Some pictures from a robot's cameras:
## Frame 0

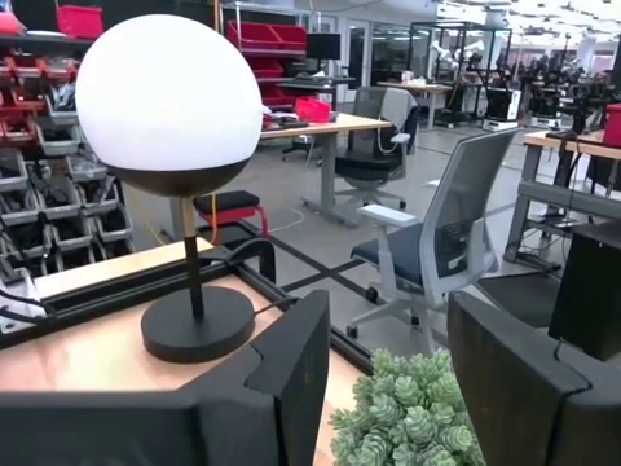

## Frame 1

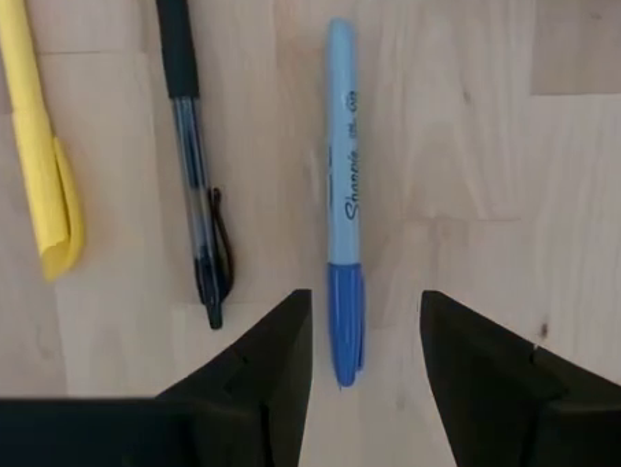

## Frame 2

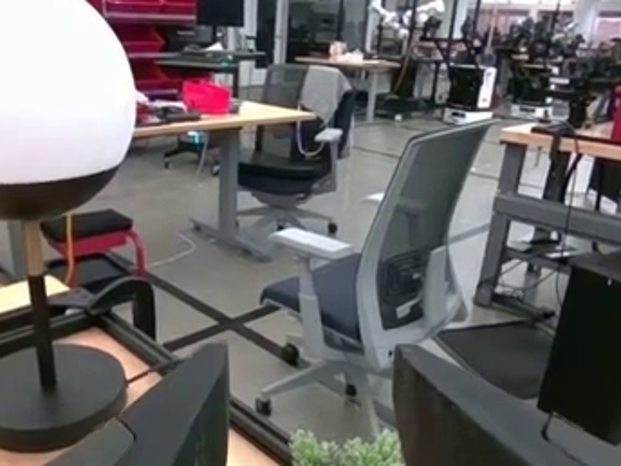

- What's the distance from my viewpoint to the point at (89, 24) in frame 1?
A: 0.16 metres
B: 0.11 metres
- A: 0.16 metres
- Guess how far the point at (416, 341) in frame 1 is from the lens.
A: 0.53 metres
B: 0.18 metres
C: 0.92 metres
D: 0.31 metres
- B: 0.18 metres
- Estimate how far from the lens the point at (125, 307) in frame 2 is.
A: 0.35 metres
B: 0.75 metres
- B: 0.75 metres
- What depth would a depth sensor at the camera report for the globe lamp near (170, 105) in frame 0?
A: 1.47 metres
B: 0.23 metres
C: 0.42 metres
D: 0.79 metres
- C: 0.42 metres
